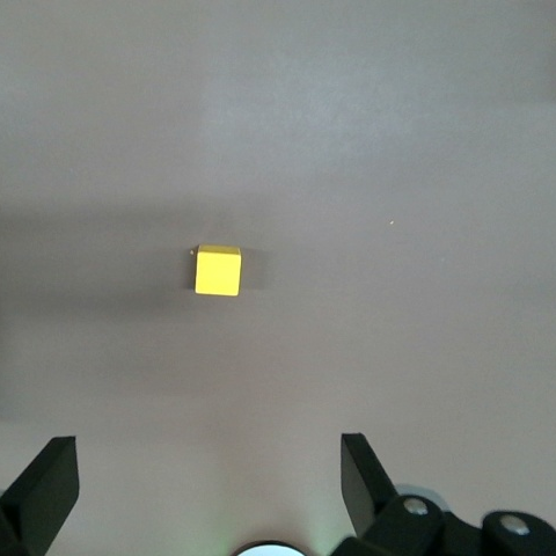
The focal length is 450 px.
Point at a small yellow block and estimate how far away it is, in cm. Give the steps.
Position in the image: (219, 261)
Endpoints: (197, 268), (240, 271)
Size in pixels = √((240 - 197)² + (271 - 268)²) = 43 px
Actual size ≈ 4.9 cm
Distance from the camera = focal length · actual size / size in pixels = 450 · 4.9 / 43 = 51.3 cm
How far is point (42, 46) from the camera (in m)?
0.492
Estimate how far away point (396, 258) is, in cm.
55.3
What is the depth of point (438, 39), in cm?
48.5
